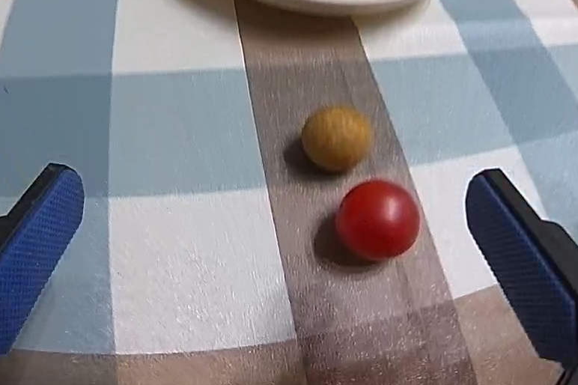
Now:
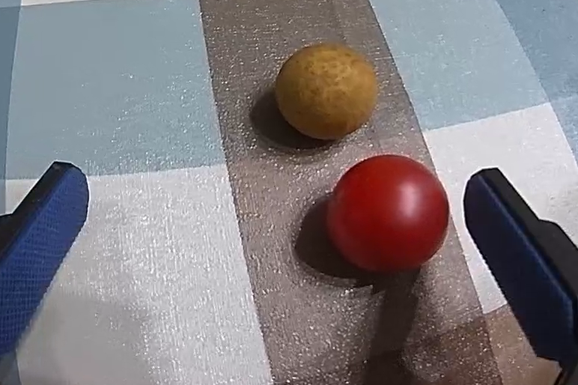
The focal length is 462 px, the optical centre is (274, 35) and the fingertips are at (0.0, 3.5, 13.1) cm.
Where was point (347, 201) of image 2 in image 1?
[348, 211]
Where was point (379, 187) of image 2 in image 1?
[369, 201]
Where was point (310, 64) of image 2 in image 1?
[324, 118]
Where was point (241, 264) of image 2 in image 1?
[276, 255]
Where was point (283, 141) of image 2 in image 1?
[306, 172]
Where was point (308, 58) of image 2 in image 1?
[323, 115]
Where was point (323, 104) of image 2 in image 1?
[333, 146]
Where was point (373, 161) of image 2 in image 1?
[367, 184]
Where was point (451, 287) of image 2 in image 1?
[429, 276]
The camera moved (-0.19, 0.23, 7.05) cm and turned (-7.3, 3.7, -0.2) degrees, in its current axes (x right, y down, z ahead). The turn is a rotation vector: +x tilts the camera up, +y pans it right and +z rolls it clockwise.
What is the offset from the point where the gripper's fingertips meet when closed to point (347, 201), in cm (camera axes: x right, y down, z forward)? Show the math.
In image 1: (348, 211)
Lens distortion: too large to triangulate
Depth ≈ 12.3 cm
Right of the camera ≈ 2.1 cm
Down from the camera ≈ 4.7 cm
Offset = (right, down, depth) − fingertips = (2.1, 4.7, 12.3) − (0.0, 3.5, 13.1) = (2.1, 1.2, -0.8) cm
Between the fingers? maybe
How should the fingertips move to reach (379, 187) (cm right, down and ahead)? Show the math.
In image 1: (369, 201)
Lens distortion: too large to triangulate
Depth ≈ 12.1 cm
Right of the camera ≈ 2.9 cm
Down from the camera ≈ 4.2 cm
Offset = (right, down, depth) − fingertips = (2.9, 4.2, 12.1) − (0.0, 3.5, 13.1) = (2.9, 0.7, -1.0) cm
Between the fingers? maybe
